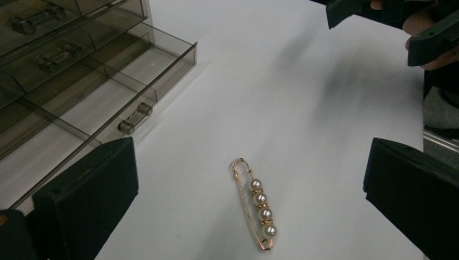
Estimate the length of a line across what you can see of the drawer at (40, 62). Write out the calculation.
Physical span ≈ 6.7 cm
Opposite edges: (15, 79), (87, 34)
Apparent span = √((87 − 15)² + (79 − 34)²) = 85 px
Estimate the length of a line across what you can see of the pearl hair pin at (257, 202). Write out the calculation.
Physical span ≈ 1.9 cm
Opposite edges: (244, 207), (266, 199)
Apparent span = √((266 − 244)² + (207 − 199)²) = 23 px
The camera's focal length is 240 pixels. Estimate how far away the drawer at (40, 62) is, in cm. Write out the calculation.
Distance = focal length × physical span / apparent span = 240 × 6.7 / 85 = 18.9 cm
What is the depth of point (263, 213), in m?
0.180
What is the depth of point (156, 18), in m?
0.338
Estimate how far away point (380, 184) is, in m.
0.075
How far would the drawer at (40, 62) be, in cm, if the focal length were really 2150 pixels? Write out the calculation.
Distance = focal length × physical span / apparent span = 2150 × 6.7 / 85 = 169.5 cm
